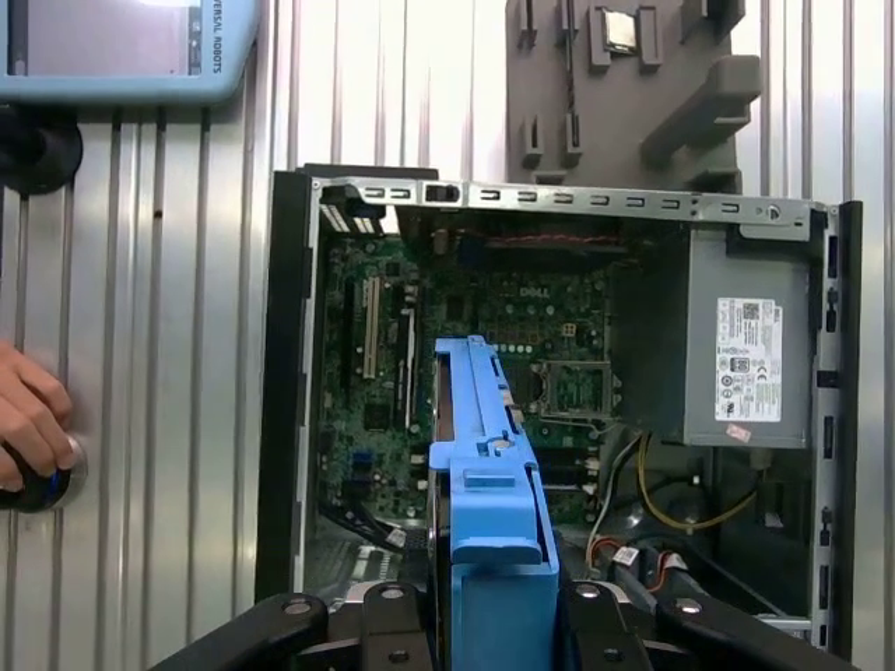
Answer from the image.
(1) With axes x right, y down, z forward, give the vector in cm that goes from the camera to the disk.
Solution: (1.0, 2.9, 12.2)
